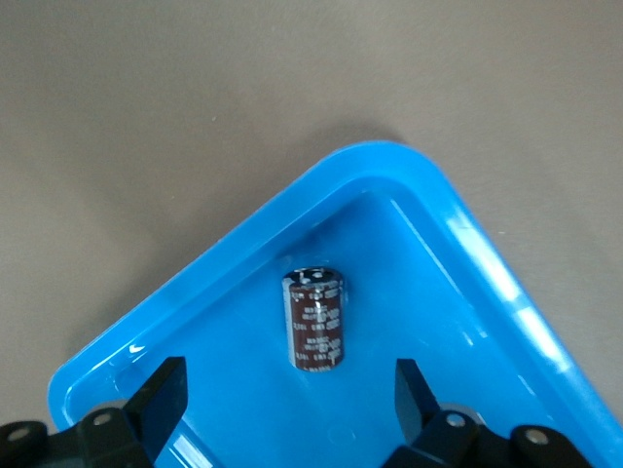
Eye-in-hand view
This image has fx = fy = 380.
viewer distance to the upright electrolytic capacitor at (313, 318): 18 centimetres
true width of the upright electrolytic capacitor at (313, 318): 3 centimetres
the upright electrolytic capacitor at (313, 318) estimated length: 5 centimetres
